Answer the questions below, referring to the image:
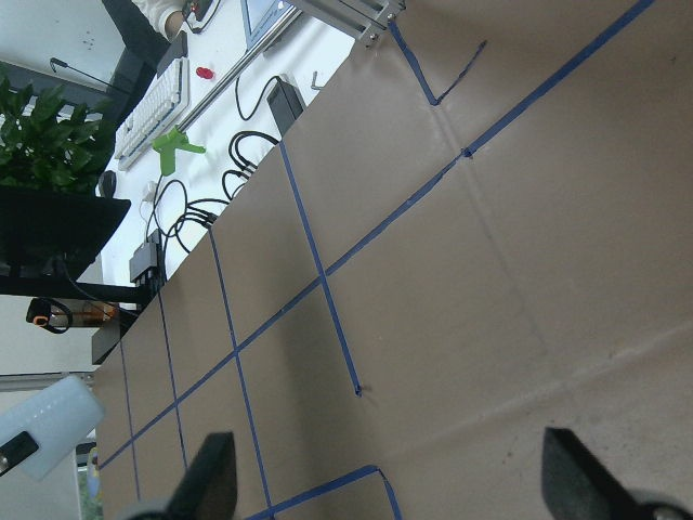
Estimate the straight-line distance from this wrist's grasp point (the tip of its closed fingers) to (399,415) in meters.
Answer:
0.403

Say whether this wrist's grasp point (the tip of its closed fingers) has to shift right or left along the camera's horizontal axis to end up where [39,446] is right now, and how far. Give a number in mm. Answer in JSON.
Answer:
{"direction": "left", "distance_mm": 305}

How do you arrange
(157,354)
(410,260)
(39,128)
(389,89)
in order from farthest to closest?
(39,128), (157,354), (389,89), (410,260)

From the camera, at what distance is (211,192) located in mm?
1074

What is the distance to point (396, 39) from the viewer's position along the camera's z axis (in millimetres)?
595

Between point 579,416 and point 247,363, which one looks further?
point 247,363

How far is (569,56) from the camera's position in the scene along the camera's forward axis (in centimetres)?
44.1

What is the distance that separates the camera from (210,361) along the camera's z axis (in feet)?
2.837

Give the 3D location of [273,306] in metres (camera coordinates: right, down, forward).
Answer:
(-0.111, 0.068, 0.740)

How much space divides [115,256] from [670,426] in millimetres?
1467

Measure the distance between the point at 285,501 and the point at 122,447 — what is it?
625 mm

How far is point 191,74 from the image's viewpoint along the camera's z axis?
120.2cm

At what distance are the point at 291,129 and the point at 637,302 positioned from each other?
523mm

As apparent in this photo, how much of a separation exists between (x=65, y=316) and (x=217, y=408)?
733 millimetres

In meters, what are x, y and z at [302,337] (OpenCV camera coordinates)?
(-0.062, 0.105, 0.681)

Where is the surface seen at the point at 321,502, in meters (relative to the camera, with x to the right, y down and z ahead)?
(-0.034, 0.302, 0.627)

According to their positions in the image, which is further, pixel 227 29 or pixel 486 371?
pixel 227 29

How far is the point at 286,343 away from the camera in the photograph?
0.707 meters

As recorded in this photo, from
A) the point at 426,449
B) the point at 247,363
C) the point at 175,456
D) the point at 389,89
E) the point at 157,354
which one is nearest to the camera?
the point at 426,449

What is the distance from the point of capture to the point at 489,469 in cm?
46.1

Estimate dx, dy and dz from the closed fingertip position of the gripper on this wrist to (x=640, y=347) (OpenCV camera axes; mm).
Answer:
(208, 8, 219)

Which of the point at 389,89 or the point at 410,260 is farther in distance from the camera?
the point at 389,89

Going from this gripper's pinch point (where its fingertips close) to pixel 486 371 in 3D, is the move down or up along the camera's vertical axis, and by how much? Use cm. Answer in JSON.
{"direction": "down", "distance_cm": 4.6}

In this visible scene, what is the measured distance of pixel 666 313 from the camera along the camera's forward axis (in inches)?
14.48

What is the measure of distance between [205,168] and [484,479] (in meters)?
0.877

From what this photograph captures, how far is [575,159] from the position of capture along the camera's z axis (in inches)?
16.86

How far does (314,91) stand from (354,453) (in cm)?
56.6
